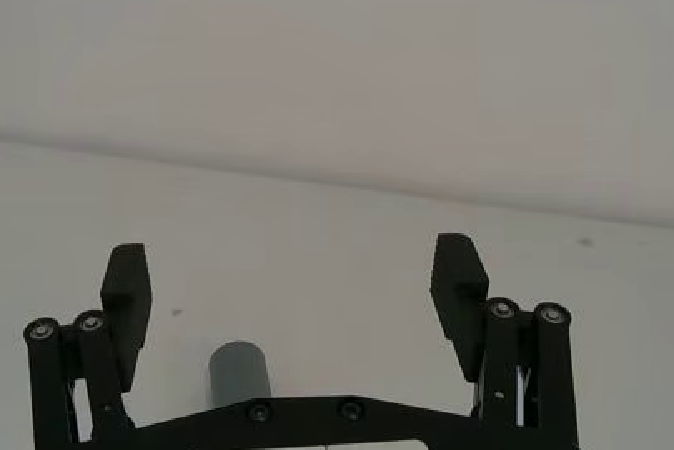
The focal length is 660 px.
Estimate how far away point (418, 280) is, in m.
0.385
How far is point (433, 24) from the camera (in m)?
0.401
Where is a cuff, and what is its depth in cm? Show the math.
Pixel: (235, 375)
Endpoints: (210, 377), (265, 366)
Apparent size = √((265 - 210)² + (377 - 366)²) = 56 px
Actual size ≈ 2.5 cm
Distance = focal length · actual size / apparent size = 660 · 2.5 / 56 = 29.5 cm
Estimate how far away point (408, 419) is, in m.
0.118
